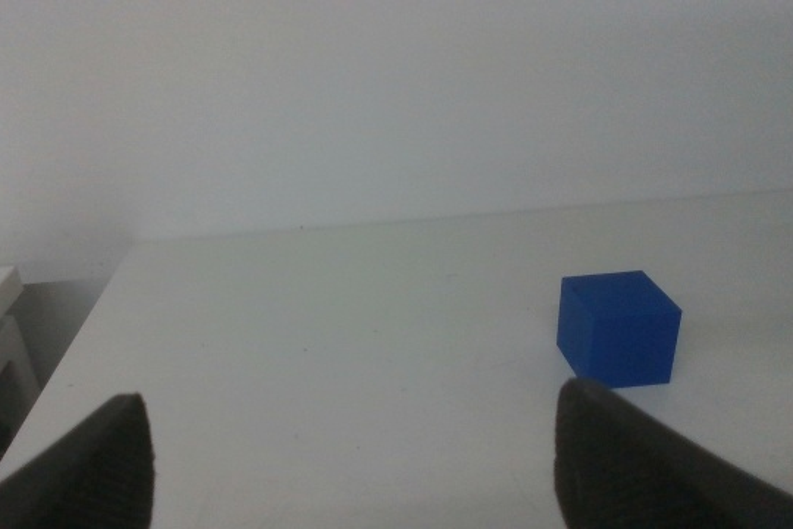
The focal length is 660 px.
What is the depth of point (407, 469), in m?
0.35
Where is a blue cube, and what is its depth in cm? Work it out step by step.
Pixel: (620, 315)
Edges: (558, 329), (677, 329)
Size in the image = 677 - 558 = 119 px
Physical size ≈ 7.0 cm
Distance = focal length · physical size / size in the image = 660 · 7.0 / 119 = 38.8 cm
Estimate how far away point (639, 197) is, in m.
0.65
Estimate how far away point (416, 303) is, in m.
0.51
